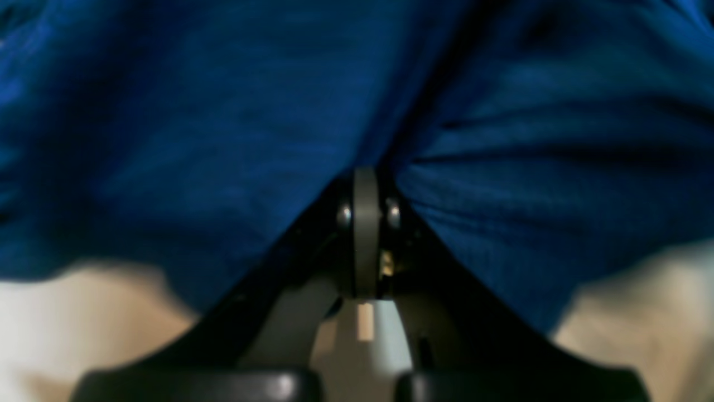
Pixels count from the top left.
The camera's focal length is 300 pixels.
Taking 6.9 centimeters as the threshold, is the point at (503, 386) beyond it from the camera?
Nope.
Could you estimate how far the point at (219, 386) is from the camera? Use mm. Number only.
43
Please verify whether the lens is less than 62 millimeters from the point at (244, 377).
Yep.
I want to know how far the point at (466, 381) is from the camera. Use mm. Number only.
42
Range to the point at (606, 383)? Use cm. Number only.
4.2
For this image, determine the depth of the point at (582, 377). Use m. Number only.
0.043
